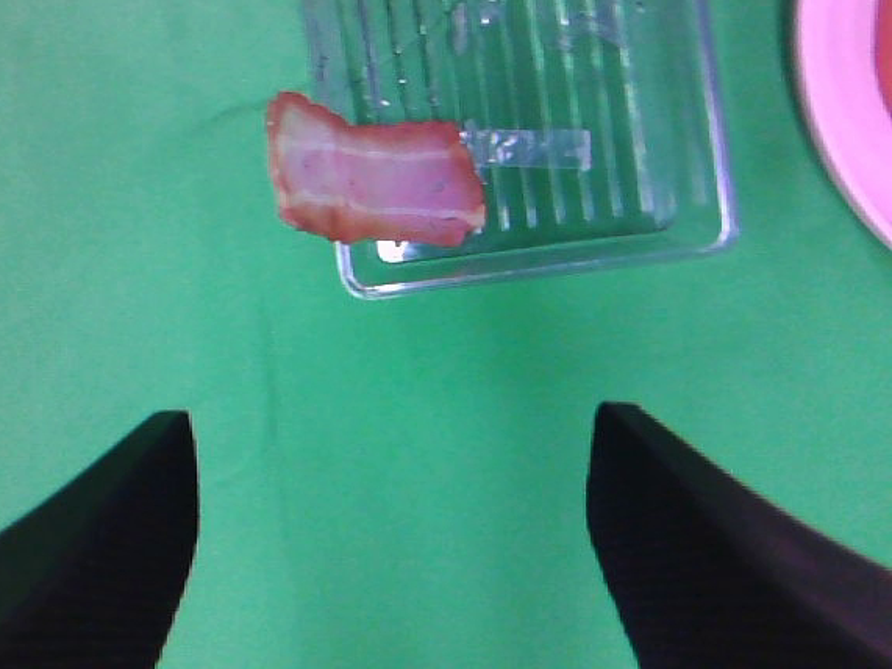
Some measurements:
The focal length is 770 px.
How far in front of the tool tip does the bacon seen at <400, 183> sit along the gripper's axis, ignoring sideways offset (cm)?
19.4 cm.
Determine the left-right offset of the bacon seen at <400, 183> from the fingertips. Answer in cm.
0.7 cm to the right.
